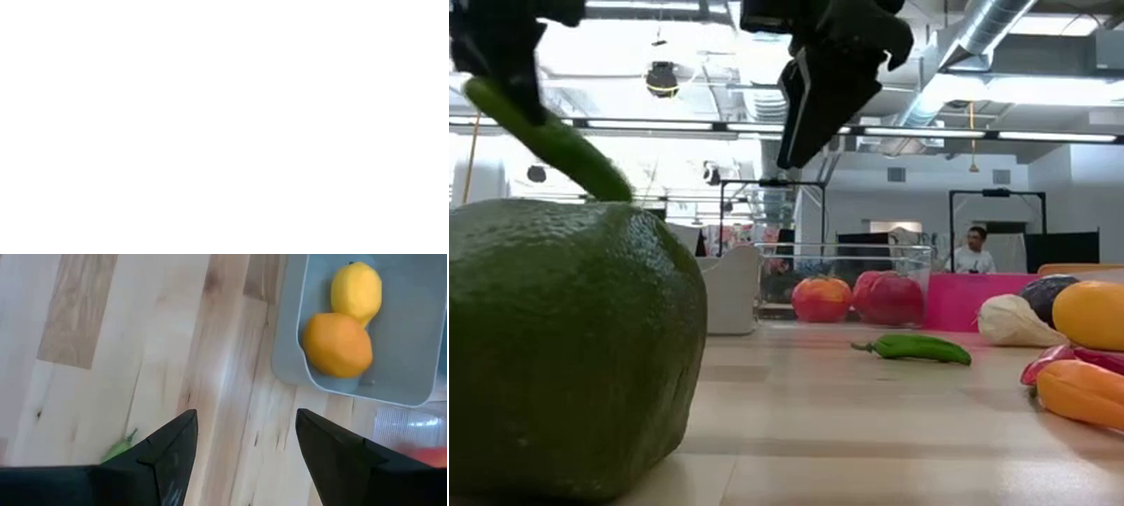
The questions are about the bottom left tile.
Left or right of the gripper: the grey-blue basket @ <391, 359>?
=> Right.
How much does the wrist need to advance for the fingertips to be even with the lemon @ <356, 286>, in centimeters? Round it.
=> 16 centimeters.
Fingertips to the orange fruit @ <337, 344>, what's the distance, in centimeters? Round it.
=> 16 centimeters.
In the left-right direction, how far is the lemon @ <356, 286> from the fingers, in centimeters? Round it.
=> Right: 13 centimeters.
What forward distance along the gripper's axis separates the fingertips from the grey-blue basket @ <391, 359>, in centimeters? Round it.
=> 15 centimeters.
